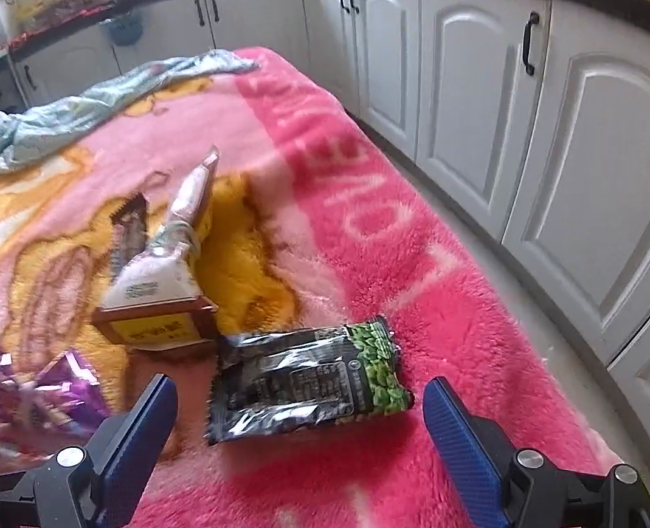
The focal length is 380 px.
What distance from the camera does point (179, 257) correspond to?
159 millimetres

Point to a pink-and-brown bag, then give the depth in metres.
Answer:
(163, 281), 0.151 metres

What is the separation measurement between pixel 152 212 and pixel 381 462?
0.700ft

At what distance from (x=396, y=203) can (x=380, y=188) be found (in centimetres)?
2.0

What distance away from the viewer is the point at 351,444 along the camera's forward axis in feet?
0.420

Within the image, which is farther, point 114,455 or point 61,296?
point 61,296

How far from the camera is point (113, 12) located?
1061 millimetres

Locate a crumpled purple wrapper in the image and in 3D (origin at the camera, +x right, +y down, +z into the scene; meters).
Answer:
(30, 401), at (-0.129, 0.059, 0.117)

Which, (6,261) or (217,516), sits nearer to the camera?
(217,516)

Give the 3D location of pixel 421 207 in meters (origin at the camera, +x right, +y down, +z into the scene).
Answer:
(0.059, -0.035, 0.223)

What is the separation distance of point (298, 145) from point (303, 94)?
133mm

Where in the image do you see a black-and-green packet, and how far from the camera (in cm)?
(309, 377), 13.5 cm

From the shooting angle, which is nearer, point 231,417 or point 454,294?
point 231,417

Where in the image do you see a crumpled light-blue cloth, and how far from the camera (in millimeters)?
(17, 140), 353 millimeters

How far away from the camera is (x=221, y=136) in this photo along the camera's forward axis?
12.37 inches

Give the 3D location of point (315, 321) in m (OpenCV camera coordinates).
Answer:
(-0.004, 0.026, 0.171)

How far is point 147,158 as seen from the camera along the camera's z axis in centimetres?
30.3

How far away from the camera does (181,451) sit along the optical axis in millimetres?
128

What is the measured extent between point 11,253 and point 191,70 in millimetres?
395

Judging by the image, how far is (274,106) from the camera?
0.354 metres

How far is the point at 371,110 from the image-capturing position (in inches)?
49.72
